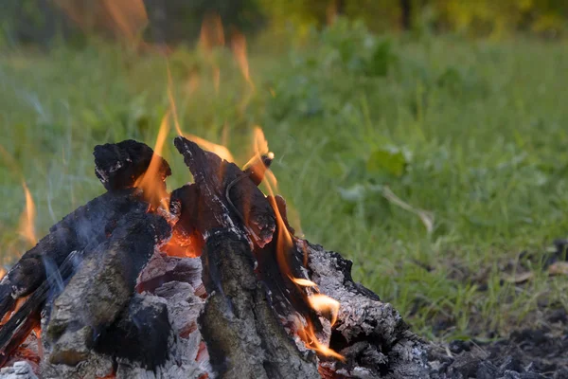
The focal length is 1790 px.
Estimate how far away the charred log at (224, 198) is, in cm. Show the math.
Edges: (177, 137), (269, 243)
Actual size ≈ 17.3 cm
Size in the image = √((269 − 177)² + (243 − 137)²) = 140 px
Depth = focal length × actual size / size in the image = 1790 × 17.3 / 140 = 221.2 cm
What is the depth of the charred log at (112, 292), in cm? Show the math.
Edges: (151, 213), (50, 362)
Actual size ≈ 21.2 cm
Size in the image = √((151 − 50)² + (362 − 213)²) = 180 px
Depth = focal length × actual size / size in the image = 1790 × 21.2 / 180 = 210.8 cm
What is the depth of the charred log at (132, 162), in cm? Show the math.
Edges: (96, 176), (167, 162)
Actual size ≈ 9.1 cm
Size in the image = √((167 − 96)² + (176 − 162)²) = 72 px
Depth = focal length × actual size / size in the image = 1790 × 9.1 / 72 = 226.2 cm
